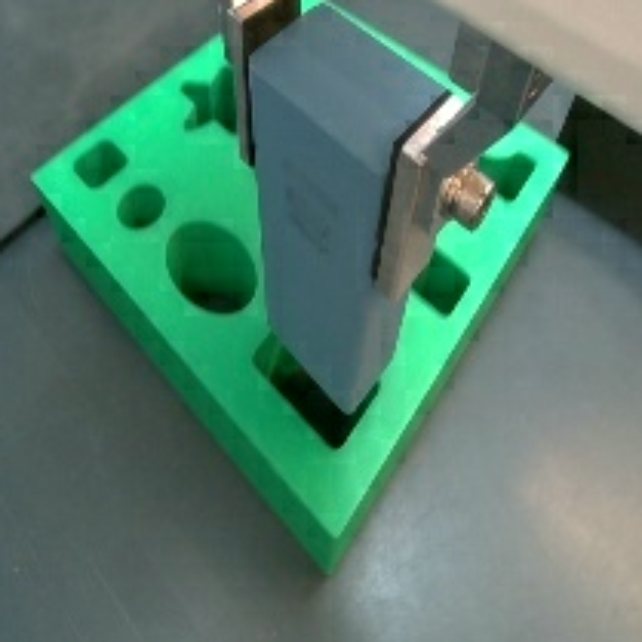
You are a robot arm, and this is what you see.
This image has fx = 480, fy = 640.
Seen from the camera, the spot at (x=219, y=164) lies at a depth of 28.1 centimetres.
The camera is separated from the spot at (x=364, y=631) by 22.6 centimetres.
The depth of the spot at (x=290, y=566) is 23.6 centimetres.
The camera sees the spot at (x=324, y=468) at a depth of 20.6 centimetres.
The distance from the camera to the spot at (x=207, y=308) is 29.6 centimetres.
